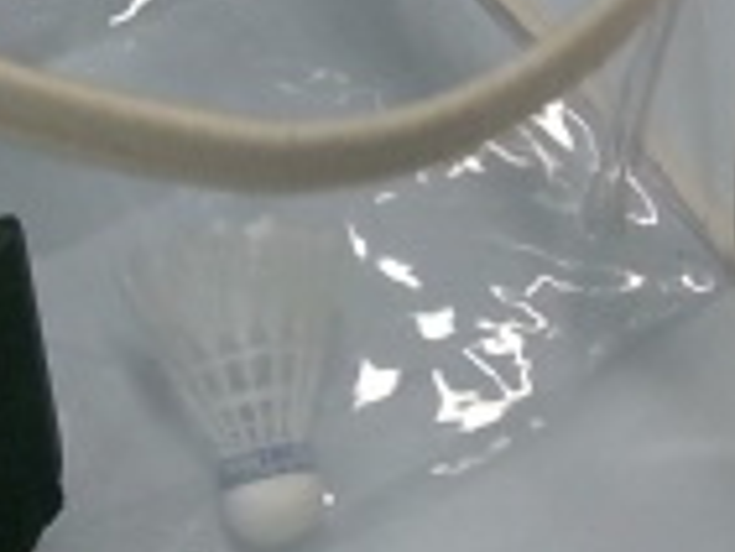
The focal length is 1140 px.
sensor-to-white feathered shuttlecock located at column 252, row 398 distance: 0.336 metres
pixel column 419, row 262 camera distance: 0.355 metres
nearest to cam (pixel column 388, row 403|pixel column 49, row 106): Pixel column 49, row 106
pixel column 127, row 200 vs pixel column 138, row 507 nearer: Pixel column 138, row 507
distance camera to pixel column 544, row 533: 0.302 metres
spatial distance the white feathered shuttlecock located at column 252, row 398 to pixel column 388, row 403: 0.039 metres
Distance (pixel column 49, row 106, pixel column 419, row 262): 0.237 metres
